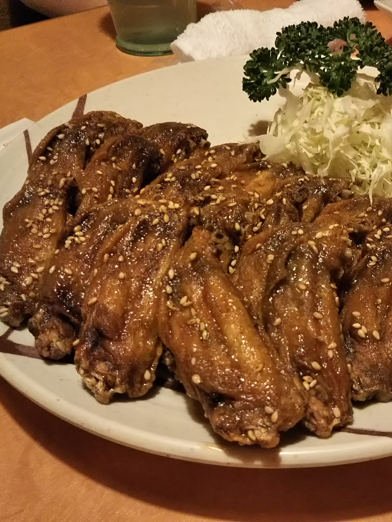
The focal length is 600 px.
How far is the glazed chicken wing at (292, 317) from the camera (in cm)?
22.4
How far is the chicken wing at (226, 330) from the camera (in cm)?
21.9
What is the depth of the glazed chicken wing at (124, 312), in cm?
23.6
